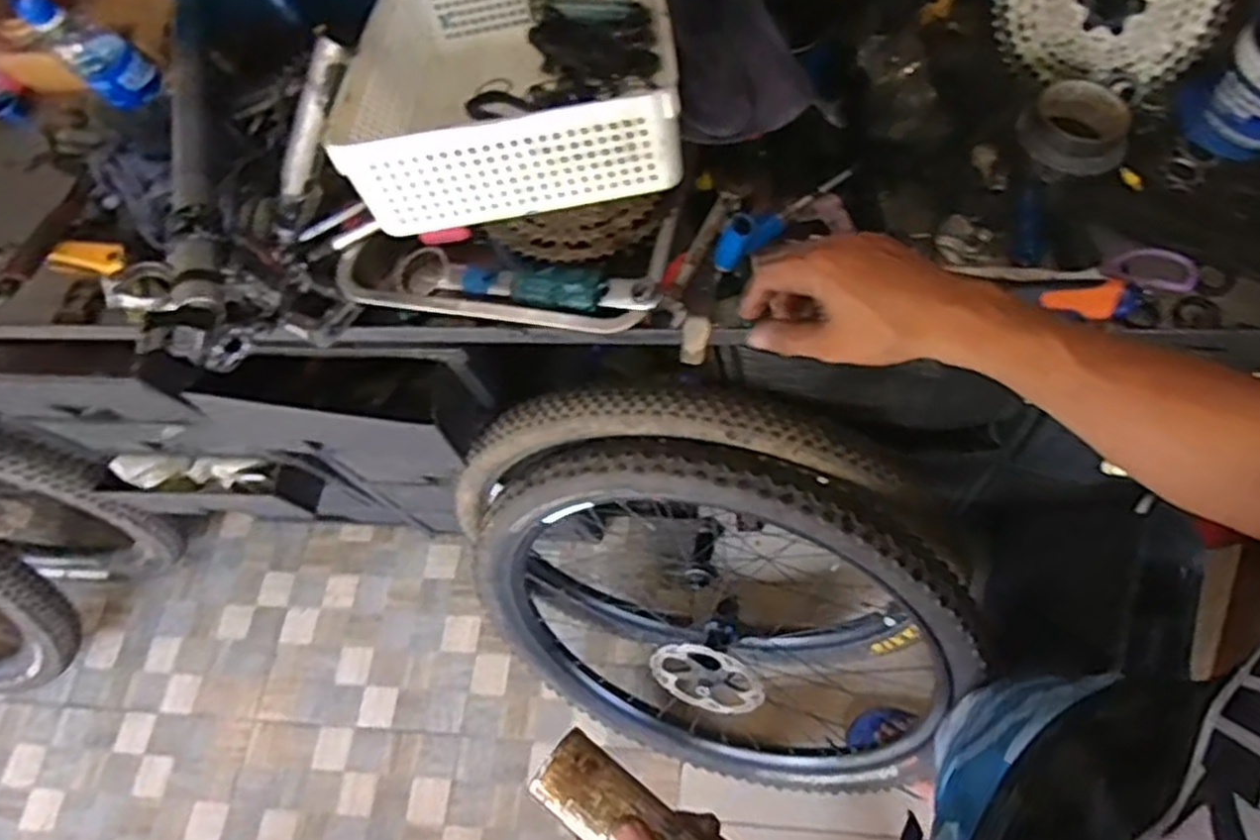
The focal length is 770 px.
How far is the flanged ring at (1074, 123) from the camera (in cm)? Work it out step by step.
Edges: (1016, 128), (1131, 128)
Real size ≈ 11.2 cm
Size in pixels = 1131 - 1016 = 115 px
Depth = focal length * real size / size in pixels = 770 * 11.2 / 115 = 75.0 cm
